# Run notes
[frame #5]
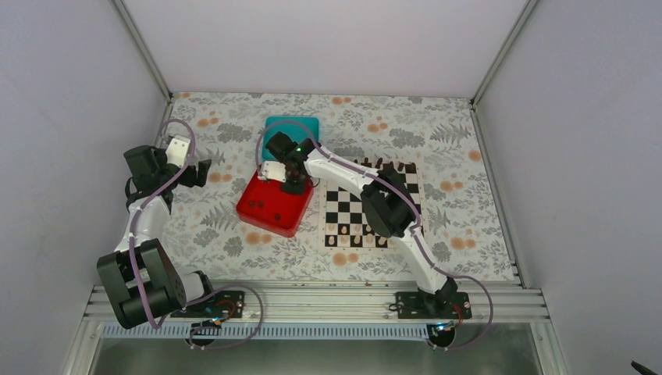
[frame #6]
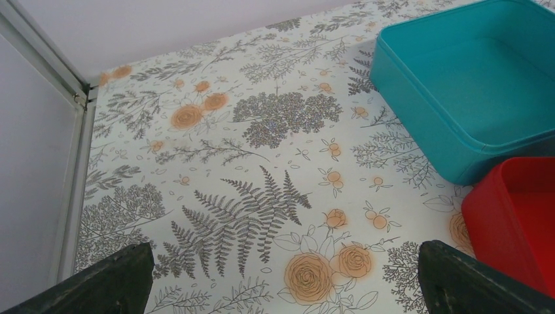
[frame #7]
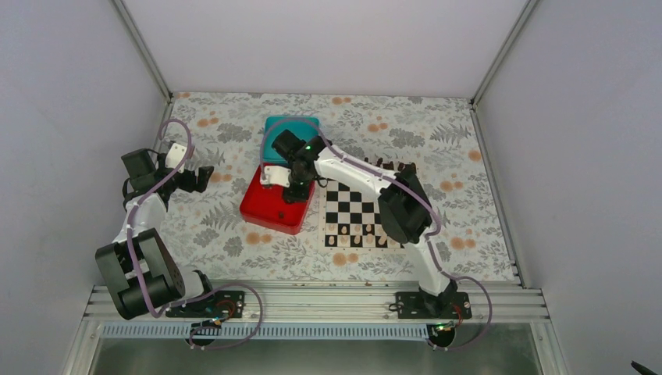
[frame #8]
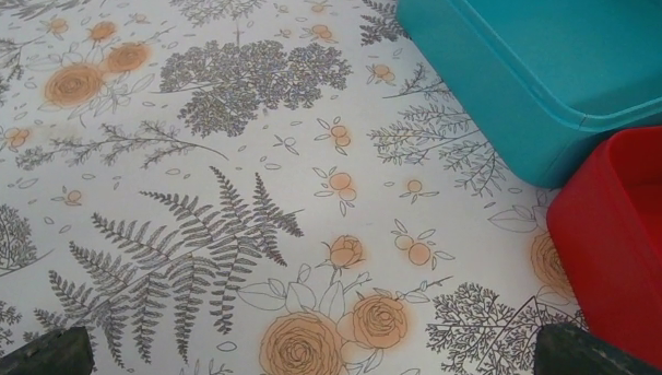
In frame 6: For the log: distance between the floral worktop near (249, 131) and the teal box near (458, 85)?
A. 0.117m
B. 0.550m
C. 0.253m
C. 0.253m
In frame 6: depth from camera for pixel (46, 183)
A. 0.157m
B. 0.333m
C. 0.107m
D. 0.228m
B. 0.333m
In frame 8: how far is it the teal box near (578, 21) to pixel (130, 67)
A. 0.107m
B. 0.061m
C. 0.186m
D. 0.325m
D. 0.325m
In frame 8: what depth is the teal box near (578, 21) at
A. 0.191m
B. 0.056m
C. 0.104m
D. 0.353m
D. 0.353m
